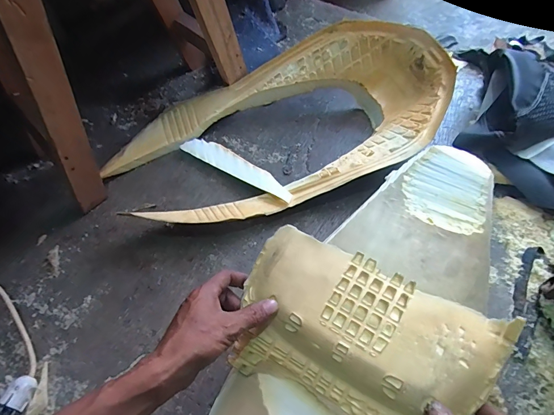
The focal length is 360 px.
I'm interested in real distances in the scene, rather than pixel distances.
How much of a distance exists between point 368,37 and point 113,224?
64.0 centimetres

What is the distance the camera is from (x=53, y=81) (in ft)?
1.665

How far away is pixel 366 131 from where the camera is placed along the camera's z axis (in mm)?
782

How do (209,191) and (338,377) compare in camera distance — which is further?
(209,191)

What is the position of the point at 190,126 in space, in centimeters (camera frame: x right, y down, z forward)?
(-18.6, -17.5, 76.4)

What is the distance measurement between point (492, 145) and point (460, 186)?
0.801 feet

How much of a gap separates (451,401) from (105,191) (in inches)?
25.88

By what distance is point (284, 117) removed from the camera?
0.820m

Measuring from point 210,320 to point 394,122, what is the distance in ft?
1.776

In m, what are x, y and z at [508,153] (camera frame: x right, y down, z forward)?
(0.432, -0.101, 0.665)

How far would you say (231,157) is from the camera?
74.5 centimetres

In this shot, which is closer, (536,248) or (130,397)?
(130,397)

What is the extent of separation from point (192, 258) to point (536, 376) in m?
0.558

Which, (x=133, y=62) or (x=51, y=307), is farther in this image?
(x=133, y=62)

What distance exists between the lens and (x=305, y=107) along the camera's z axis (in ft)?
2.736

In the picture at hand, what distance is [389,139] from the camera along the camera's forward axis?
2.228 feet

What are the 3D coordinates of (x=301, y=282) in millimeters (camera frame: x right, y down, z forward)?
(28, 84, 400)

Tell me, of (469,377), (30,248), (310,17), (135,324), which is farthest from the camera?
(310,17)

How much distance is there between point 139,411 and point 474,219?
45.4 cm

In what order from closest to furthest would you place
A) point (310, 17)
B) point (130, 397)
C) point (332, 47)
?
point (130, 397), point (332, 47), point (310, 17)

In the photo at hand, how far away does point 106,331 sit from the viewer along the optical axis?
574mm

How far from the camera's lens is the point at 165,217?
2.050 ft

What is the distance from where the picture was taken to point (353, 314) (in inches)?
15.08
